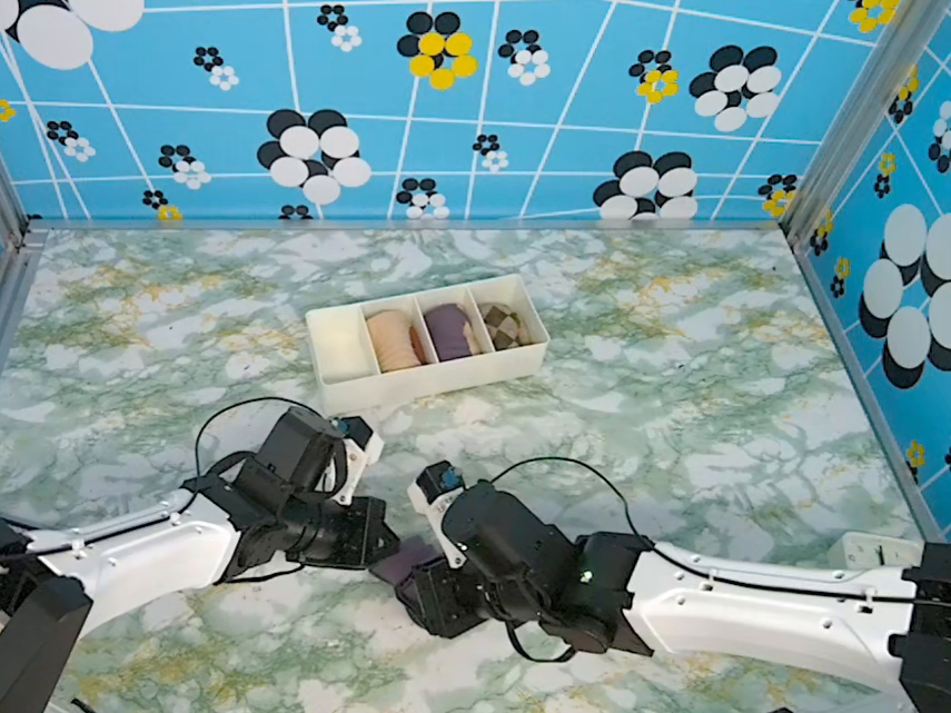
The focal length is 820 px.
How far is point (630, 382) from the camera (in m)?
1.052
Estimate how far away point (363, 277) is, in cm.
117.0
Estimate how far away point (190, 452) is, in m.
0.988
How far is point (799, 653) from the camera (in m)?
0.506
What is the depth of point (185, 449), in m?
0.993
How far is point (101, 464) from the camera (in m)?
0.981
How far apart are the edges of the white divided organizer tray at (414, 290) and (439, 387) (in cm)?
13.4
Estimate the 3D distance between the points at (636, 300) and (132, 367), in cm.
68.6
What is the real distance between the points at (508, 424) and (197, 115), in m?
0.582
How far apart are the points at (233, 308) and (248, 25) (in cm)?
37.4
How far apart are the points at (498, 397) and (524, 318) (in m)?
0.107
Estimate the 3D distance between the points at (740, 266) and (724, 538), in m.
0.426
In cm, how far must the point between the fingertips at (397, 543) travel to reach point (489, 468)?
17.0
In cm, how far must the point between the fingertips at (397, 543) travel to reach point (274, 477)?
22.0
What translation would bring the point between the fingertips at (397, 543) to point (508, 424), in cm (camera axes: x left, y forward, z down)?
-14.6, 15.4, -10.2
